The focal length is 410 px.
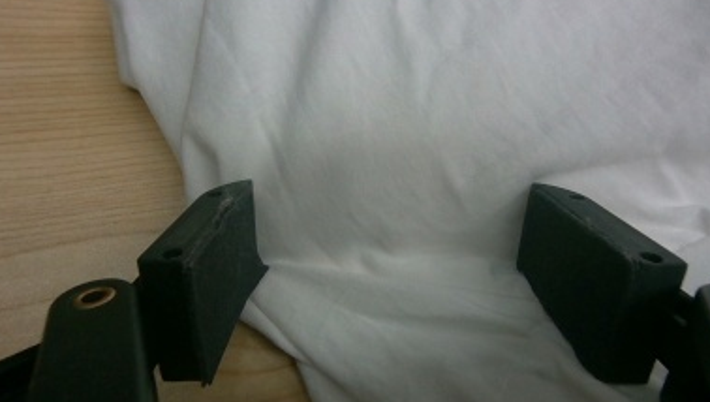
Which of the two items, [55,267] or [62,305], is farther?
[55,267]

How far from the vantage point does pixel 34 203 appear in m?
0.100

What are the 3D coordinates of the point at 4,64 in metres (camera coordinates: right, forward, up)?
(-0.105, 0.120, 0.041)

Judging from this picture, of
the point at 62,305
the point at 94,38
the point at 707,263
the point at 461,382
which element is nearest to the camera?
the point at 62,305

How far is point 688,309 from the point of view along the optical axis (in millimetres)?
66

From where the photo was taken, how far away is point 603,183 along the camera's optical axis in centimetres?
11.8

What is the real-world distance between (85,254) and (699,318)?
0.122 m

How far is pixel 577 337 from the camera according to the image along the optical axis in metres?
0.080

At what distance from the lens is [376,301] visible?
3.51 inches

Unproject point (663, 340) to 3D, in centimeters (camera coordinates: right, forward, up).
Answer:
(5.2, 6.8, -2.3)

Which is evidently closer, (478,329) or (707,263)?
(478,329)

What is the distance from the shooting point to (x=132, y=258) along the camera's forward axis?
98mm

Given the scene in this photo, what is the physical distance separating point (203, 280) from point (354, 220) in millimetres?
39

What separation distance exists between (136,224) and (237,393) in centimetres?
4.9

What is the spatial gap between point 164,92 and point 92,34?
57 millimetres

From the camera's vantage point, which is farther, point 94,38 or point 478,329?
point 94,38

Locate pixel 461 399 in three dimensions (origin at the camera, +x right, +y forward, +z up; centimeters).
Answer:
(2.1, 8.2, -4.0)

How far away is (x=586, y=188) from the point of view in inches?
4.50

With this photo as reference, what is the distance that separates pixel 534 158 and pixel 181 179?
93mm

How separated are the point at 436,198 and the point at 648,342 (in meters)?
0.050

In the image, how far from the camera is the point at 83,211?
0.334 ft

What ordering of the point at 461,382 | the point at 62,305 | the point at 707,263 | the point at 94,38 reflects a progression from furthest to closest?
the point at 94,38 > the point at 707,263 > the point at 461,382 > the point at 62,305

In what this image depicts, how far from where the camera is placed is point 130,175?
0.109 metres
